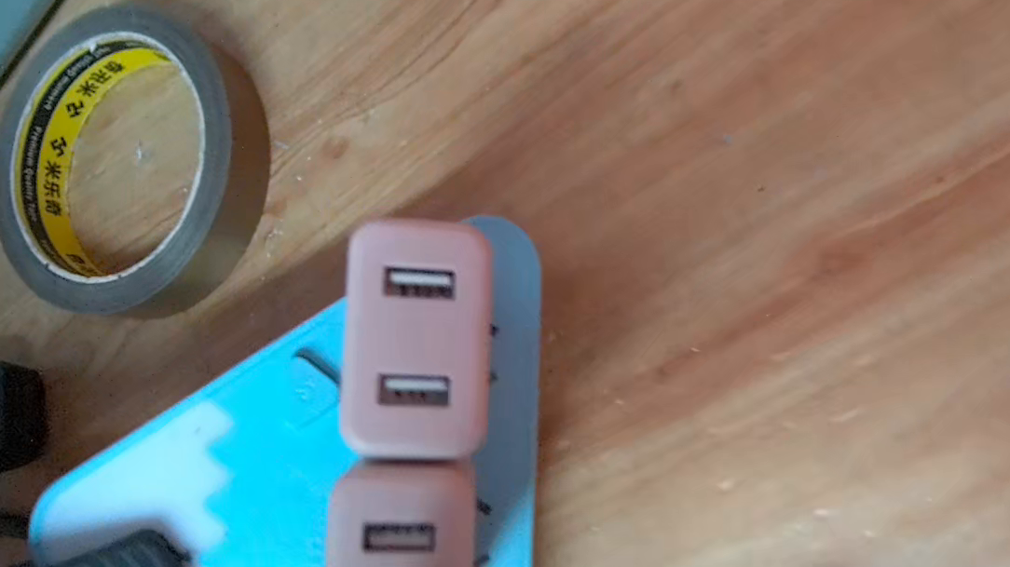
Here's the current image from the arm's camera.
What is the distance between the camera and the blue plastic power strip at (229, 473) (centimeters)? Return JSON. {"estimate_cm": 14.7}
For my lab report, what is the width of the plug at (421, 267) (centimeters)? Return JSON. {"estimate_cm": 2.6}
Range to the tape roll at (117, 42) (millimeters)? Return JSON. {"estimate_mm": 212}
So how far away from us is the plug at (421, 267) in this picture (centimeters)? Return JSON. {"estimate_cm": 11.7}
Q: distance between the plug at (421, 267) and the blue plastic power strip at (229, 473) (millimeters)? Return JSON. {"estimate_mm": 72}
